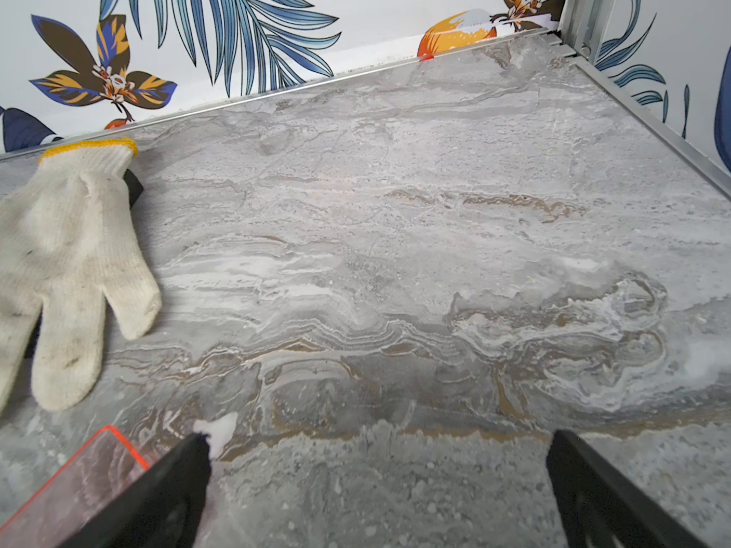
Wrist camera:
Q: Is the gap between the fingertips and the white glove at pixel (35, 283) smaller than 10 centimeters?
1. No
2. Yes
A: 1. No
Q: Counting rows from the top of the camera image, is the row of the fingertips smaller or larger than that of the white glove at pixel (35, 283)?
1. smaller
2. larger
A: 2. larger
